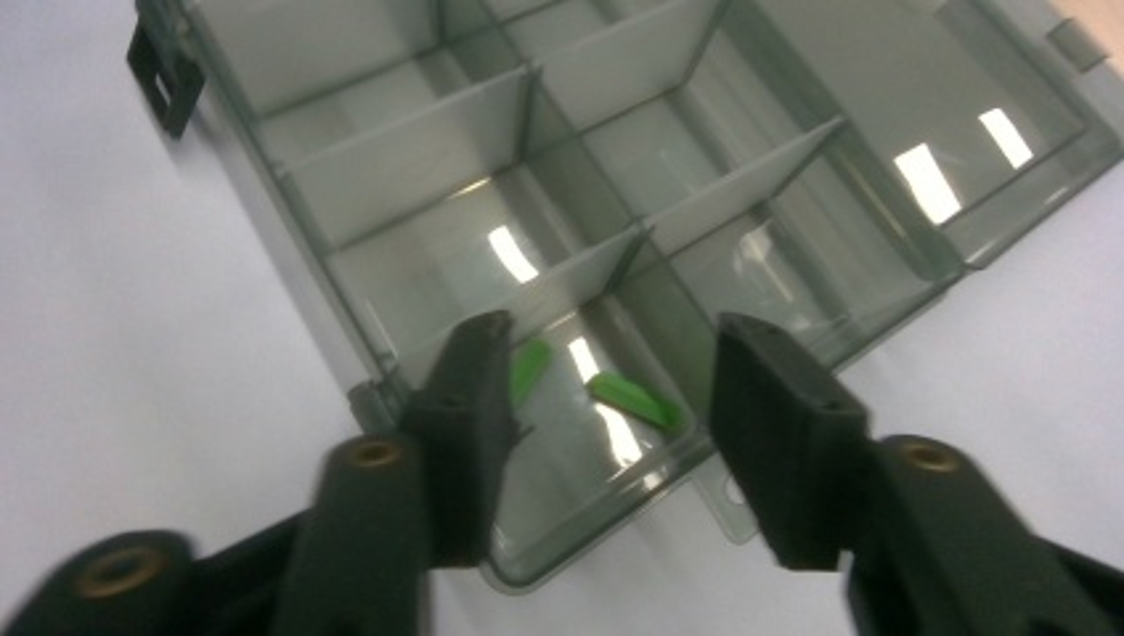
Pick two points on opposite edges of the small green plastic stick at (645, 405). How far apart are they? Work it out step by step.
True size ~ 2.7 cm
Opposite edges: (588, 379), (680, 421)
Size in pixels = sqrt((680 - 588)**2 + (421 - 379)**2) = 101 px
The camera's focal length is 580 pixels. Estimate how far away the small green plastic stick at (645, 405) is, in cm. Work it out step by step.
Depth = focal length * true size / size in pixels = 580 * 2.7 / 101 = 15.5 cm
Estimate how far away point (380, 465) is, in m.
0.07
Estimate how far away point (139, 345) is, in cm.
14.6
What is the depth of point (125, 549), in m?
0.06
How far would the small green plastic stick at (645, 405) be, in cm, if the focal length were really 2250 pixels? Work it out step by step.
Depth = focal length * true size / size in pixels = 2250 * 2.7 / 101 = 60.1 cm
